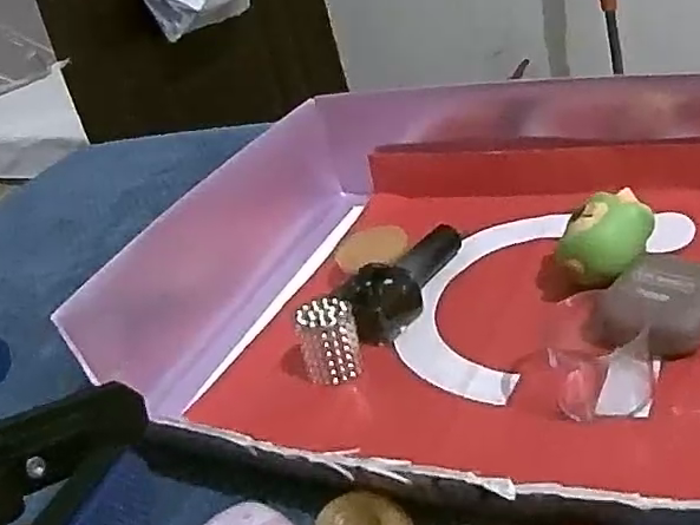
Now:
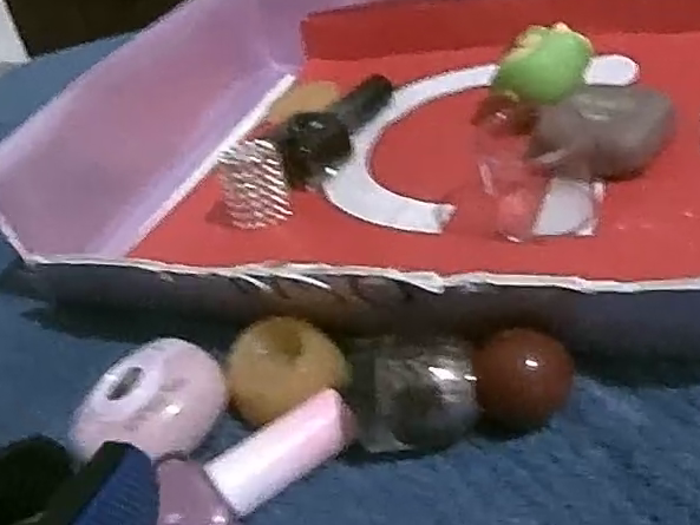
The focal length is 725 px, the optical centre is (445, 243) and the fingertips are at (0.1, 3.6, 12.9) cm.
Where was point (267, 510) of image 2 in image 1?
out of view
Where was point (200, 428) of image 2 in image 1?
out of view
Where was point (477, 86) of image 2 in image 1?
[541, 239]
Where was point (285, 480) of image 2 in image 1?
out of view
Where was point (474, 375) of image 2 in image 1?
out of view
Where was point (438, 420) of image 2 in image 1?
out of view
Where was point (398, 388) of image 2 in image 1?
out of view
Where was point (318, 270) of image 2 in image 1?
[400, 467]
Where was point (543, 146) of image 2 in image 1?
[605, 326]
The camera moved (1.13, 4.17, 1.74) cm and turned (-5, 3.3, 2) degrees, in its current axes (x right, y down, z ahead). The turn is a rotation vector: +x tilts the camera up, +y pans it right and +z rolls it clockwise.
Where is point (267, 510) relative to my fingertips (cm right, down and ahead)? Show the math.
Same point in image 1: out of view, so can't triangulate
Depth ≈ 18.3 cm
Right of the camera ≈ -4.8 cm
Down from the camera ≈ 7.2 cm
Offset = (right, down, depth) − fingertips = (-4.8, 7.2, 18.3) − (0.1, 3.6, 12.9) = (-4.9, 3.6, 5.4) cm
If I closed now, would that point be between the fingertips? no
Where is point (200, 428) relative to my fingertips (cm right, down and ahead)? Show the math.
Same point in image 1: out of view, so can't triangulate
Depth ≈ 19.4 cm
Right of the camera ≈ -7.0 cm
Down from the camera ≈ 5.3 cm
Offset = (right, down, depth) − fingertips = (-7.0, 5.3, 19.4) − (0.1, 3.6, 12.9) = (-7.1, 1.7, 6.5) cm
If I closed now, would that point be between the fingertips? no
